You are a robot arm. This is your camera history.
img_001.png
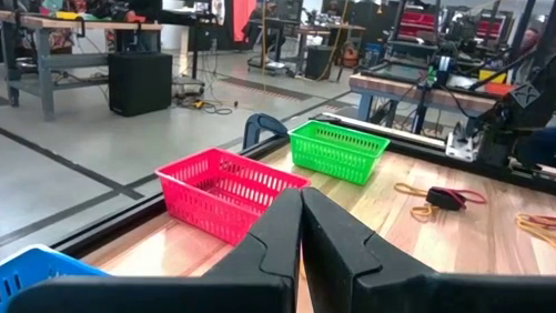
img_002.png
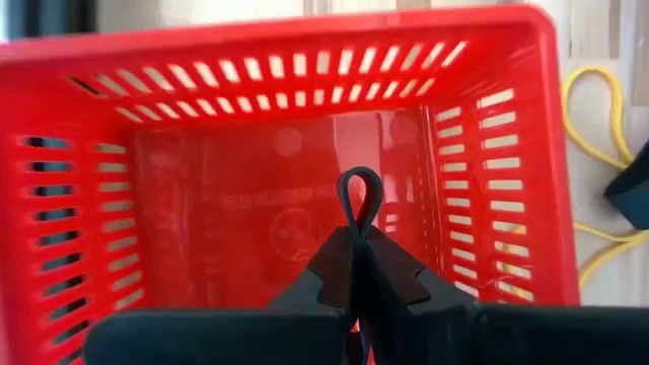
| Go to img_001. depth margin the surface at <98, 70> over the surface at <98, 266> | 3.5 m |
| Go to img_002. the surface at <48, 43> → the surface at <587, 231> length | 0.2 m |
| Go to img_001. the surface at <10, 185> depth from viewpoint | 2.0 m |
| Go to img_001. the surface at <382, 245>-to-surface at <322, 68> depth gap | 5.4 m |
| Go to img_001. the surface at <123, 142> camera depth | 2.8 m |
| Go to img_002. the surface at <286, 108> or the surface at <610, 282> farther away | the surface at <610, 282> |
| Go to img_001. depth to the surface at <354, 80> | 1.8 m |
